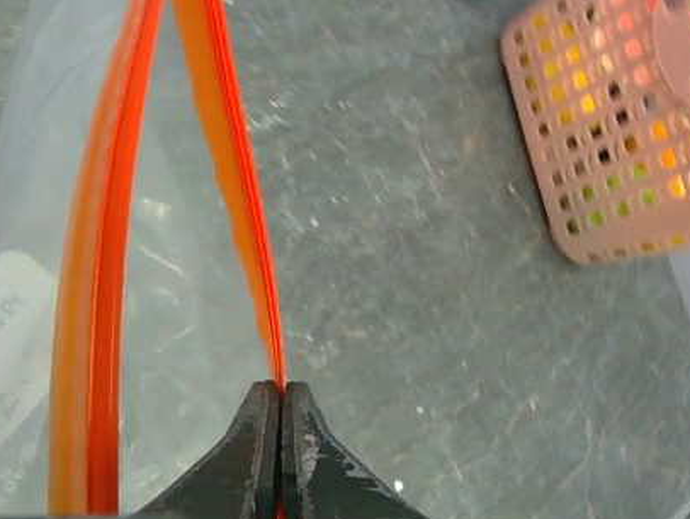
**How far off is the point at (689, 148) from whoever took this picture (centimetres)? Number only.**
49.5

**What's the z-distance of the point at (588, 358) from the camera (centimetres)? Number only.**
59.2

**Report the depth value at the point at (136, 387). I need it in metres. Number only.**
0.328

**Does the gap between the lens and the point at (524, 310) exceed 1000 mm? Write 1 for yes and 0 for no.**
0

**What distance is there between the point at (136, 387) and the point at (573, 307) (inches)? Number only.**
16.1

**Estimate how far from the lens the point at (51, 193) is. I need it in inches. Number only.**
13.1

